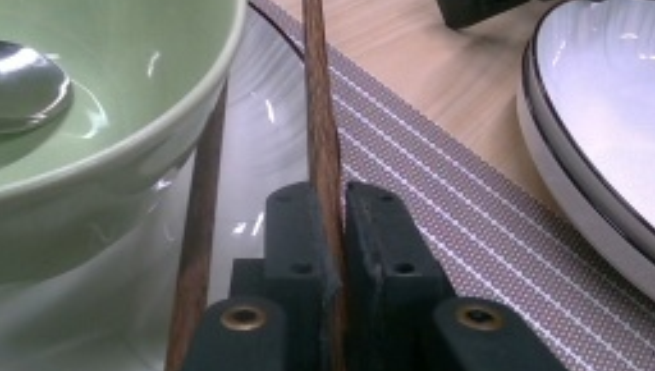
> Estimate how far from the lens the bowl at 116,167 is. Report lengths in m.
0.084
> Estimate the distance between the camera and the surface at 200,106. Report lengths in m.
0.097
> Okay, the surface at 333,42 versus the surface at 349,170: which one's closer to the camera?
surface at 349,170
